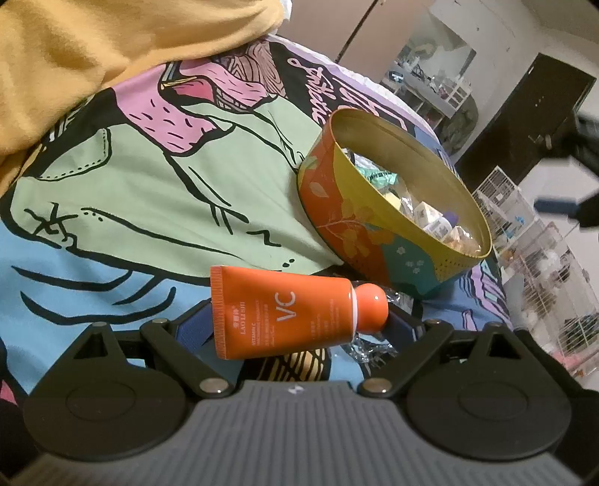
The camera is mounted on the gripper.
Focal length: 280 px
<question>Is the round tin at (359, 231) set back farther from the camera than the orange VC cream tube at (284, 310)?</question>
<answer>yep</answer>
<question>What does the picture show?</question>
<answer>A gripper is at an orange tube marked VC on a colourful cartoon-print bedspread, with a floral tin of small wrapped items behind it and a room in the background.</answer>
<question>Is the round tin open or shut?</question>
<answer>The round tin is open.</answer>
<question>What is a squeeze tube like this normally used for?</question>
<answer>It is normally used to hold and dispense a cream or similar product.</answer>
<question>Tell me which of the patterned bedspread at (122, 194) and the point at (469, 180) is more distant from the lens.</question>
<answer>The point at (469, 180), it's more distant.</answer>
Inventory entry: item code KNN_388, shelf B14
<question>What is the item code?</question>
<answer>The item code is KNN_388.</answer>
